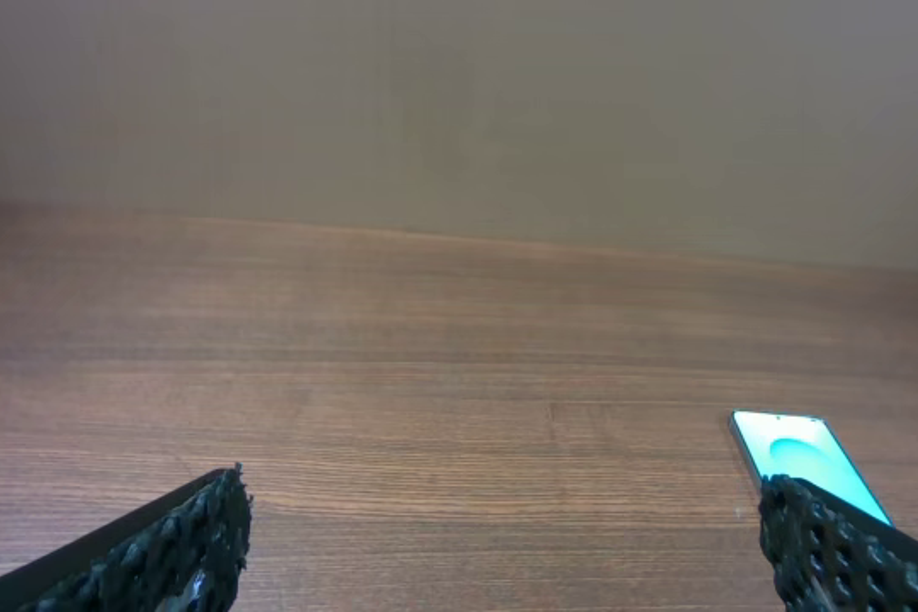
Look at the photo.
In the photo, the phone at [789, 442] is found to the right of the gripper.
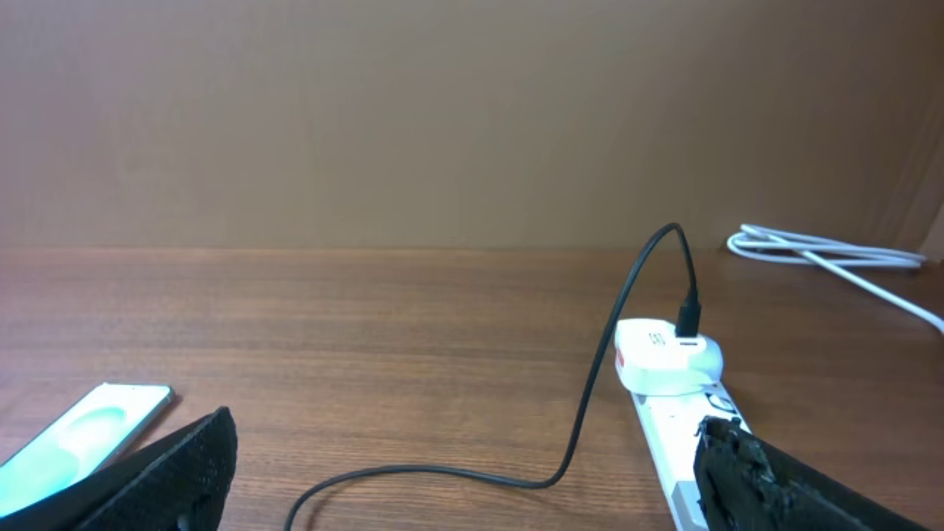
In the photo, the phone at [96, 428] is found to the left of the gripper.
